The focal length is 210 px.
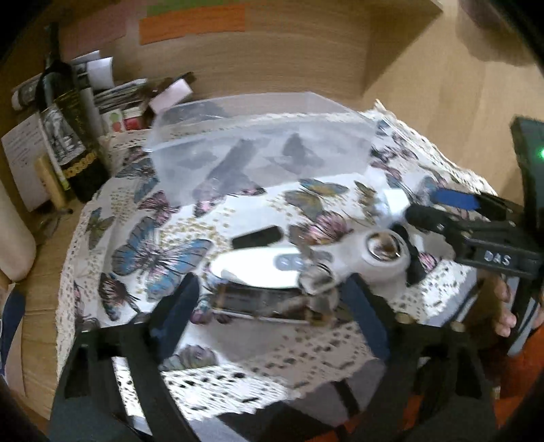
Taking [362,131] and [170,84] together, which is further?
[170,84]

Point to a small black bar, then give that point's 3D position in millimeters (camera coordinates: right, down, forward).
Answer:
(256, 236), at (-13, 15, 181)

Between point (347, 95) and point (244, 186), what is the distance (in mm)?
435

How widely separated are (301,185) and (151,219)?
0.170 metres

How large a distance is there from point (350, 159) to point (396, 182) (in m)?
0.080

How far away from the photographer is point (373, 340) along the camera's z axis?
2.66 inches

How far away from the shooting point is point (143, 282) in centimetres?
14.3

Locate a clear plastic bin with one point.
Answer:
[258, 149]

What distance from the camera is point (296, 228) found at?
0.191 metres

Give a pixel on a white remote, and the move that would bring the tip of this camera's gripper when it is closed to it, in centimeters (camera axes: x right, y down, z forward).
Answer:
(258, 272), offset (-0.9, 0.2, 1.1)

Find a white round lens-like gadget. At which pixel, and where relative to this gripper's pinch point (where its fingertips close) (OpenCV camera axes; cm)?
(384, 253), offset (8.1, -1.0, 0.3)

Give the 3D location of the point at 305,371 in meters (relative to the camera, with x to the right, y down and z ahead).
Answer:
(0.021, 0.094, 0.104)

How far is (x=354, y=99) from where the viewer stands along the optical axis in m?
0.465

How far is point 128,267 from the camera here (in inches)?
5.88

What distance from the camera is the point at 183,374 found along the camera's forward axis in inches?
3.78

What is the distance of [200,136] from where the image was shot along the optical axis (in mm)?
163

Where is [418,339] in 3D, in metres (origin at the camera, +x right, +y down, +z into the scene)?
(0.053, 0.044, 0.053)

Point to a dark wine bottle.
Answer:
(68, 125)

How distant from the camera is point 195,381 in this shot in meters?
0.094

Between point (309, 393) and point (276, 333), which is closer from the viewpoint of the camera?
point (309, 393)

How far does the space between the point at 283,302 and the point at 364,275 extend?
0.191 feet
